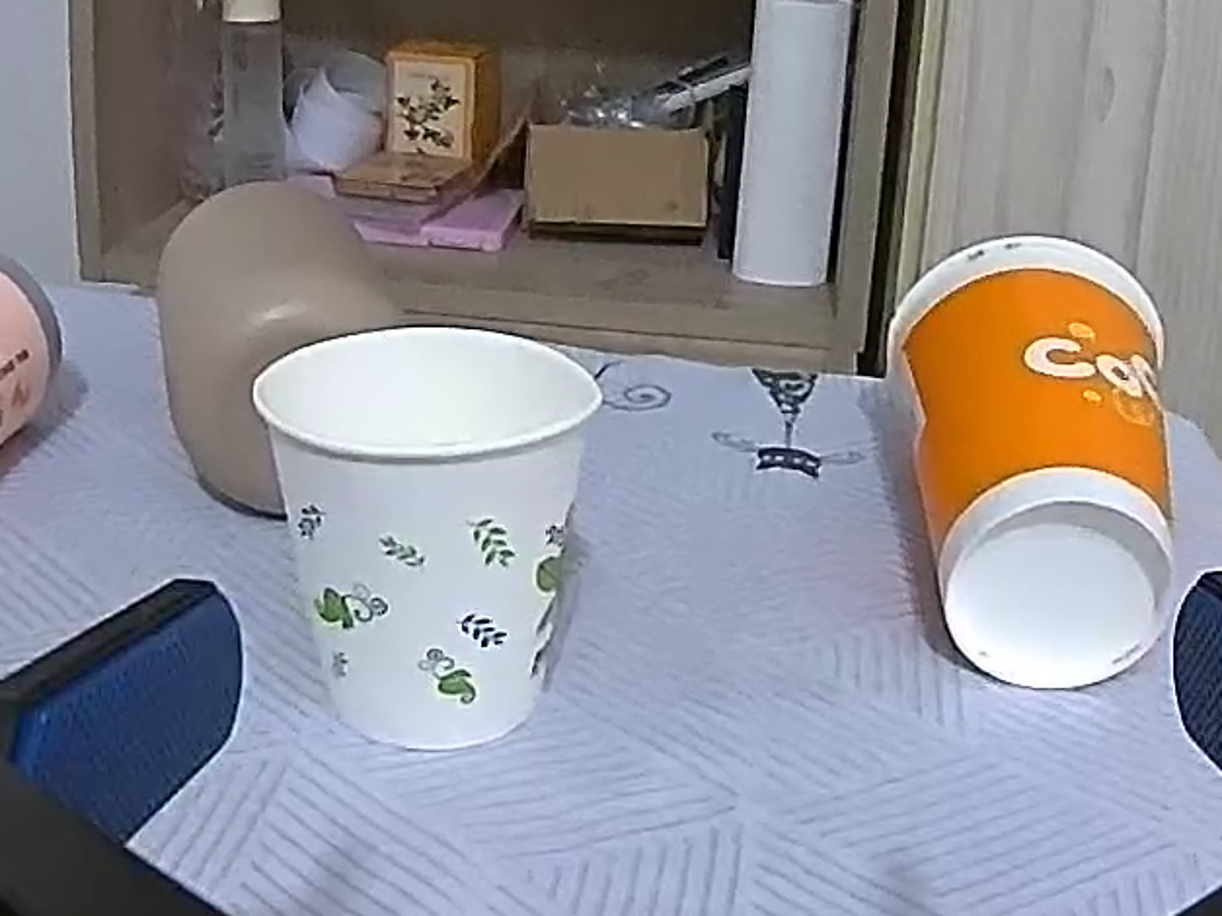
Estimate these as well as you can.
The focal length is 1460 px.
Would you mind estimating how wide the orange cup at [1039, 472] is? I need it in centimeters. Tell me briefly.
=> Edge to edge, the orange cup at [1039, 472] spans 7.1 centimeters.
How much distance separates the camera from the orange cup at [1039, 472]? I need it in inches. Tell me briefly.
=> From the lens, the orange cup at [1039, 472] is about 14.0 inches away.
